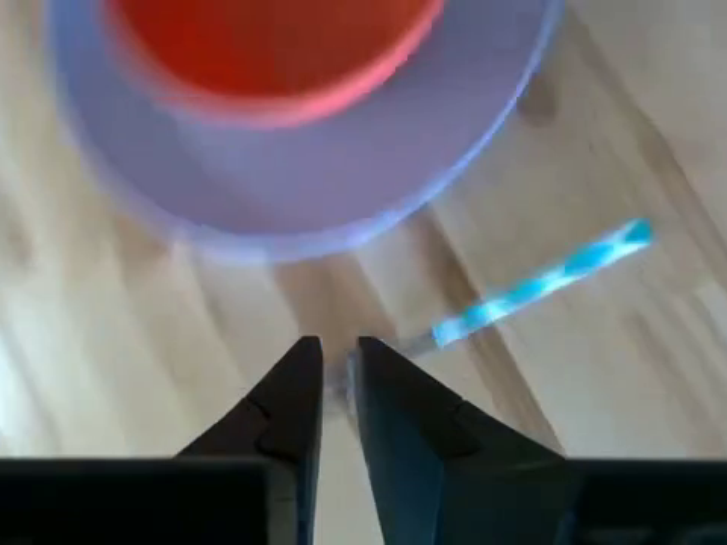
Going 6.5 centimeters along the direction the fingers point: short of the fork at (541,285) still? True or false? true
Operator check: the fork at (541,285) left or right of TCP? right
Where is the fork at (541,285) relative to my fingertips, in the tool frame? 9.9 centimeters to the right; 2.5 centimeters down; 11.4 centimeters forward
